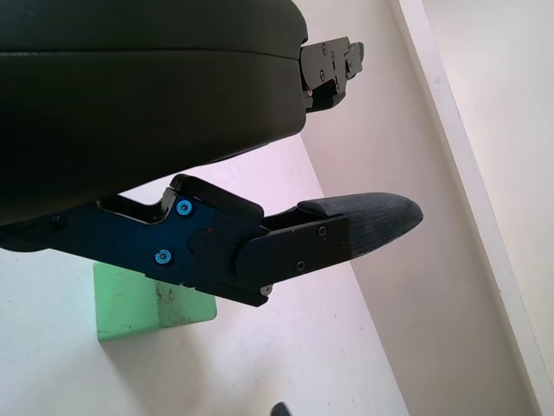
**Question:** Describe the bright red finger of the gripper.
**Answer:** The gripper's finger is not bright red; it is black with a dark grey, ridged tip.

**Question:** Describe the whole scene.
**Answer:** A black robotic gripper with jointed fingers reaches in from the left over a pale surface. A green block sits on the surface, partly hidden behind the lower finger. On the right are plain, light beige areas divided by a pale diagonal strip.

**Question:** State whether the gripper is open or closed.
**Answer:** The gripper looks open, with a clear gap between its fingers.

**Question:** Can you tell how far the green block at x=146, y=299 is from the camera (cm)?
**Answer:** 17.0 cm

